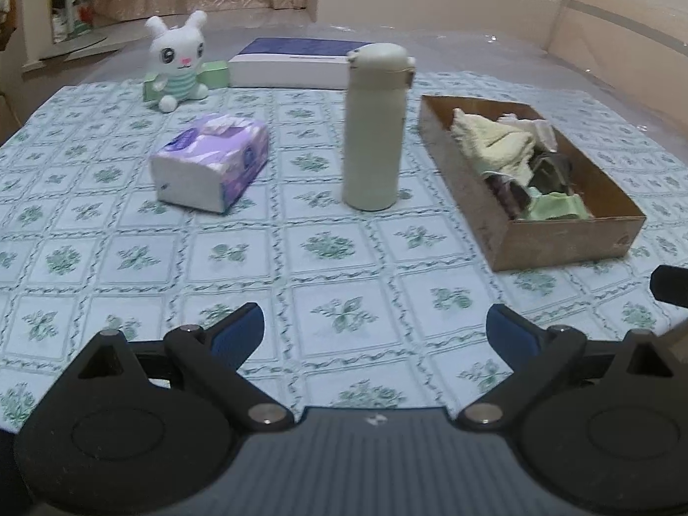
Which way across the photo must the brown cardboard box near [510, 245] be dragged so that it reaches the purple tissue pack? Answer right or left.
Left.

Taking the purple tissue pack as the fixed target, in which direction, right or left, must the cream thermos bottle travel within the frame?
Left.

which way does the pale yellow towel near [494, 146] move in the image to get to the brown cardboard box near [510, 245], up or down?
Down.

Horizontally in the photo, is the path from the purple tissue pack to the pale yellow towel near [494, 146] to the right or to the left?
Right.

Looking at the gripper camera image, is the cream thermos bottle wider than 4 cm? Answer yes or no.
Yes.

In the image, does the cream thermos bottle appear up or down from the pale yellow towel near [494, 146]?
Up.

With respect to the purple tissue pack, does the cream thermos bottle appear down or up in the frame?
Up.

